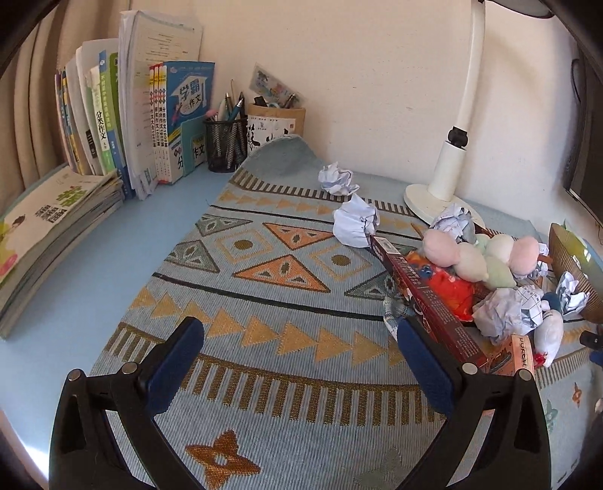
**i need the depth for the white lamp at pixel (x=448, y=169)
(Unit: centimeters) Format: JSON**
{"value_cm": 31.3}

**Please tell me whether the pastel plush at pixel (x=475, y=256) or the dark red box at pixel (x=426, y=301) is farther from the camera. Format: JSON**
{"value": "pastel plush"}

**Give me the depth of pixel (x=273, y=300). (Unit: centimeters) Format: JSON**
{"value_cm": 18.6}

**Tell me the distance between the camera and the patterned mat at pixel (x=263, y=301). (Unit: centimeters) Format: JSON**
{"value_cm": 18.5}

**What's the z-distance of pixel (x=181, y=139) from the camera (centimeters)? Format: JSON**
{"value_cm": 32.5}

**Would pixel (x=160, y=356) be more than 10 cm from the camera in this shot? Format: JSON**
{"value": false}

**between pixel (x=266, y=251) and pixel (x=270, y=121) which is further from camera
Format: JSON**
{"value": "pixel (x=270, y=121)"}

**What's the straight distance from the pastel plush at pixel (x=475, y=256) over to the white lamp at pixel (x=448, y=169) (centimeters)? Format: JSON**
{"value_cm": 21.3}

